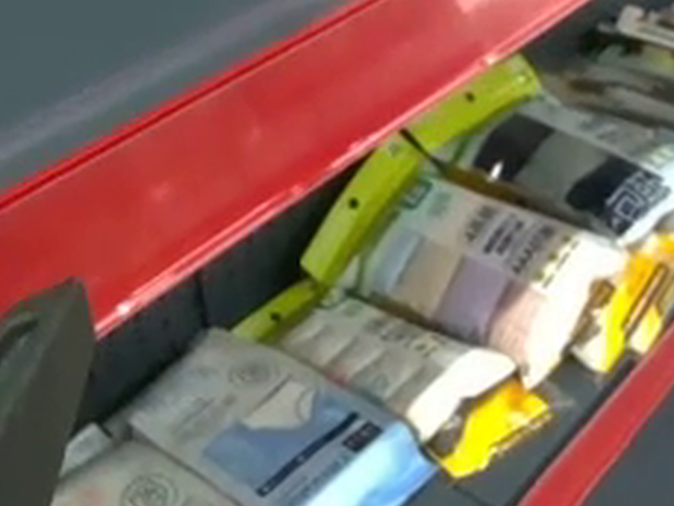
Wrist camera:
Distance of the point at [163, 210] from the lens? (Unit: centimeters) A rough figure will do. 24 cm
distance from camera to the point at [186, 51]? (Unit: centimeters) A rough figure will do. 26 cm
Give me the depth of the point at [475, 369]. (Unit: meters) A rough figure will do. 0.71 m
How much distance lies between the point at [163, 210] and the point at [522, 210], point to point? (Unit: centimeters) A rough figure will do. 57 cm
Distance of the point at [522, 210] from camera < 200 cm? yes
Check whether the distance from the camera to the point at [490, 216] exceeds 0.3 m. yes
